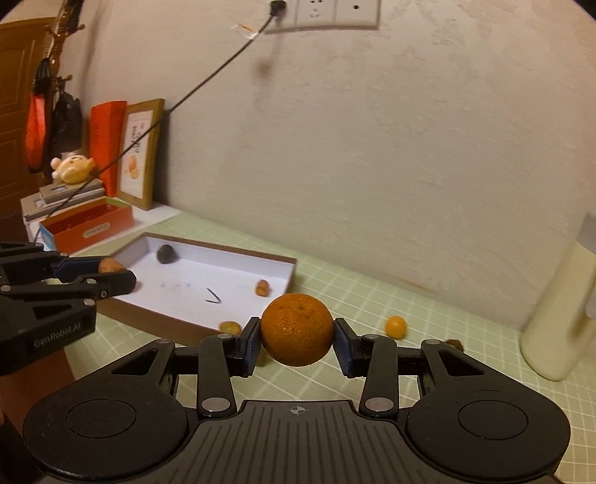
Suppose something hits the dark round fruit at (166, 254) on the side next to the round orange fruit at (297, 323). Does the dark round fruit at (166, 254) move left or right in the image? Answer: left
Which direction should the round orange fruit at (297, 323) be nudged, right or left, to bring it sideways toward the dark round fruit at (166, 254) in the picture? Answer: left
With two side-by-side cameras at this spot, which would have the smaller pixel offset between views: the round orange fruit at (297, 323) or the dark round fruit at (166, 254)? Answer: the dark round fruit
